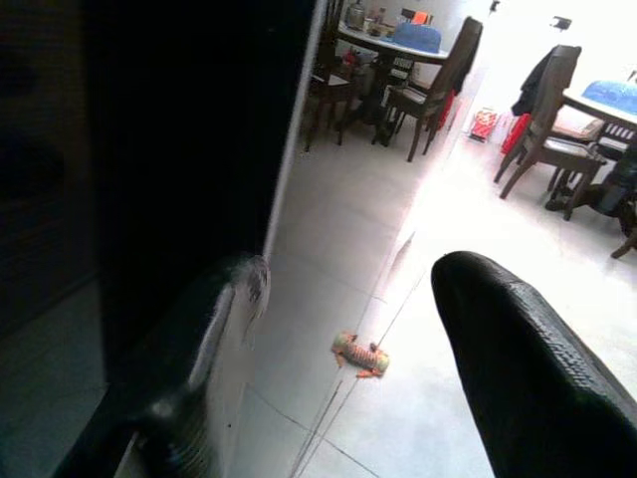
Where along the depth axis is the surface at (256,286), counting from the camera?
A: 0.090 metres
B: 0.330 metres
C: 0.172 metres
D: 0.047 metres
A: 0.090 metres
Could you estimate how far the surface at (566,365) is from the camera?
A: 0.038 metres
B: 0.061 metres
B: 0.061 metres
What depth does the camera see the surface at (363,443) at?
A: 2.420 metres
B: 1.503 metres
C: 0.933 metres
C: 0.933 metres
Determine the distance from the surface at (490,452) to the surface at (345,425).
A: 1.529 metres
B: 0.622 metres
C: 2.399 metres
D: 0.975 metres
D: 0.975 metres
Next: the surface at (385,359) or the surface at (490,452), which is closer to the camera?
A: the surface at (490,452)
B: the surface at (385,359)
A: the surface at (490,452)
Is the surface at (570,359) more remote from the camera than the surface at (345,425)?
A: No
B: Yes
A: No
